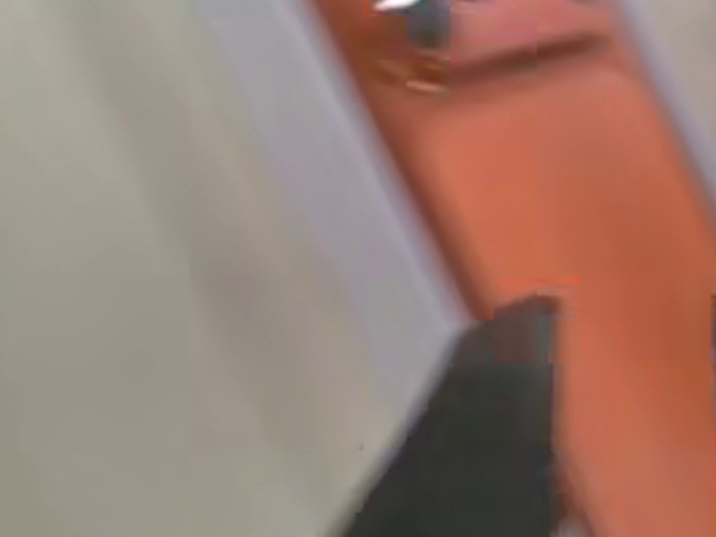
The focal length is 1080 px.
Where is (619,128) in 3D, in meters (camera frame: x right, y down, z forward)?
(0.054, -0.029, 0.217)

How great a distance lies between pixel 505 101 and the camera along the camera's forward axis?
0.633ft

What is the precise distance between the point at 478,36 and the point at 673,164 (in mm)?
63

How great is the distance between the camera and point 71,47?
16.4 cm

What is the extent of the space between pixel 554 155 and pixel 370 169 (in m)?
0.05

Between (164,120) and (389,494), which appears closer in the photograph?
(389,494)

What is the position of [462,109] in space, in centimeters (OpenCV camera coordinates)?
(1.8, -2.7, 18.4)

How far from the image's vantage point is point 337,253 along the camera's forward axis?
0.578 ft

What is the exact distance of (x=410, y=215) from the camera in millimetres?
169

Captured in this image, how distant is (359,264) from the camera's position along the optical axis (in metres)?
0.17

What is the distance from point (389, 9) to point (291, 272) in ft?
0.15

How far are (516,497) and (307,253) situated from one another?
11.2 cm

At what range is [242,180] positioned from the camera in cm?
17.4

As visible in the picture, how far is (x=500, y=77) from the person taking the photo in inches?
7.64

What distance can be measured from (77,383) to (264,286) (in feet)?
0.11

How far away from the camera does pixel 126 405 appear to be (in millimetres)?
149

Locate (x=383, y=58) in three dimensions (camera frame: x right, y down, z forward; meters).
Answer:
(0.004, -0.034, 0.176)

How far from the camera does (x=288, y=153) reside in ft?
0.58
